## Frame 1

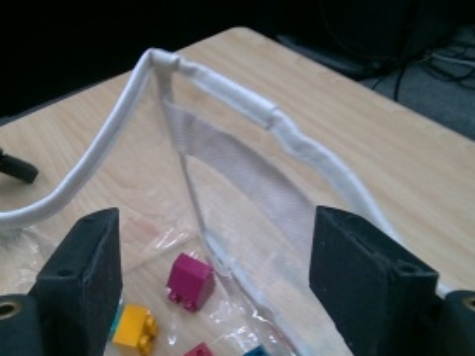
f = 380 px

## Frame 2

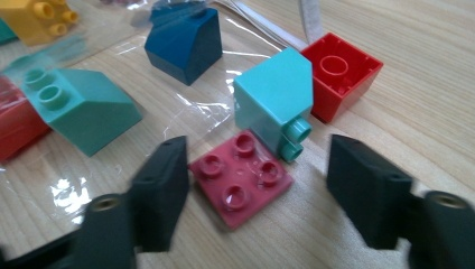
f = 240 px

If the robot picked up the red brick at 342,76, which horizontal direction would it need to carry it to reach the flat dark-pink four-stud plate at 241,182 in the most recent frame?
Left
